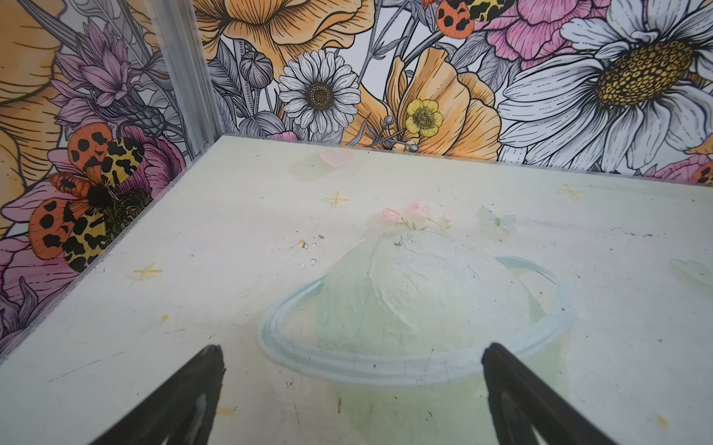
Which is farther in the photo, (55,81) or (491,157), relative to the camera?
(491,157)

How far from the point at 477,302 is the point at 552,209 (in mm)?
197

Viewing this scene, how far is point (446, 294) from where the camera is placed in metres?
0.248

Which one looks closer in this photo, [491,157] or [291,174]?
[291,174]

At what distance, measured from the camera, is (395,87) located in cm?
40.4

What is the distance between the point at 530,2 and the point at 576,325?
354mm

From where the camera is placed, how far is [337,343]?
0.210 m

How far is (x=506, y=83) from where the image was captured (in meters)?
0.384

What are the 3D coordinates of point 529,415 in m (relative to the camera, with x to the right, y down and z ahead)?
(0.047, 0.049, 0.075)

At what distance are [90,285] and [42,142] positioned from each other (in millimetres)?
131

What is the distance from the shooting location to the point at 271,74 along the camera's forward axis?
40.7cm

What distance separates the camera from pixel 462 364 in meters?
0.206

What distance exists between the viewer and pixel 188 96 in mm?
403

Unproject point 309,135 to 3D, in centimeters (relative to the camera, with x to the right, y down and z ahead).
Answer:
(-8.3, -14.5, 46.8)

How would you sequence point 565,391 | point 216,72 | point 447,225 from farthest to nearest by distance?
point 216,72 → point 447,225 → point 565,391

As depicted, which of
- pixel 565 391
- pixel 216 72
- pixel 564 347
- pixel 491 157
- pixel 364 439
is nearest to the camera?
pixel 364 439

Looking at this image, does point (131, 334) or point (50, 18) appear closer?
point (131, 334)

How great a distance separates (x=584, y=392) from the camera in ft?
0.650

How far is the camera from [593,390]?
0.655 ft

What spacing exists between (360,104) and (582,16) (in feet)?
0.996

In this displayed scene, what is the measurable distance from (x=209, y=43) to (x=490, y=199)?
45.6cm

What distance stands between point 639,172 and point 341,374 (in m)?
0.590

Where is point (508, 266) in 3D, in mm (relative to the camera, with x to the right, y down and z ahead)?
(156, 42, 277)
